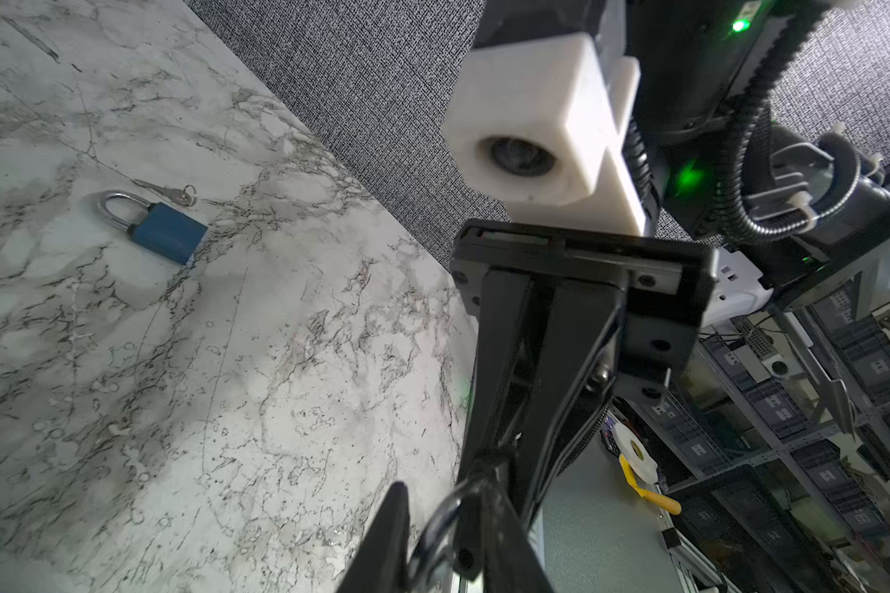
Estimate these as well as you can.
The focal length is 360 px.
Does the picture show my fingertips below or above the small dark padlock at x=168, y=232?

Below

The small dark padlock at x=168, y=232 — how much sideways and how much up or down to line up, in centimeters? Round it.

Left: 22 cm / up: 0 cm

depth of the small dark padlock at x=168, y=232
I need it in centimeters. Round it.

29 cm

